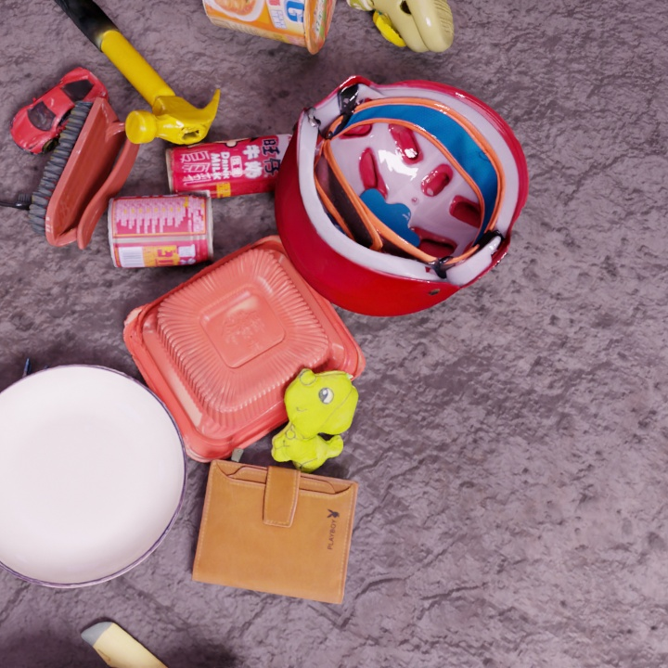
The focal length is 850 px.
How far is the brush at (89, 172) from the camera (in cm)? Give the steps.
Opposite edges: (113, 109), (50, 244)
Actual span across the line of sight ~ 14.2 cm
Apparent span = sqrt((113 - 50)**2 + (244 - 109)**2) = 149 px
Depth = focal length * actual span / apparent span = 850 * 14.2 / 149 = 81.0 cm
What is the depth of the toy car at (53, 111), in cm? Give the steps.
Opposite edges: (16, 144), (96, 76)
Actual span across the line of sight ~ 10.5 cm
Apparent span = sqrt((96 - 16)**2 + (144 - 76)**2) = 105 px
Depth = focal length * actual span / apparent span = 850 * 10.5 / 105 = 85.0 cm
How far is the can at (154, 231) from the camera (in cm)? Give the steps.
Opposite edges: (108, 231), (212, 231)
Actual span across the line of sight ~ 9.8 cm
Apparent span = 212 - 108 = 104 px
Depth = focal length * actual span / apparent span = 850 * 9.8 / 104 = 80.1 cm
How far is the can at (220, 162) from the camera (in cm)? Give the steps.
Opposite edges: (164, 159), (288, 144)
Actual span across the line of sight ~ 12.0 cm
Apparent span = sqrt((288 - 164)**2 + (159 - 144)**2) = 125 px
Depth = focal length * actual span / apparent span = 850 * 12.0 / 125 = 81.6 cm
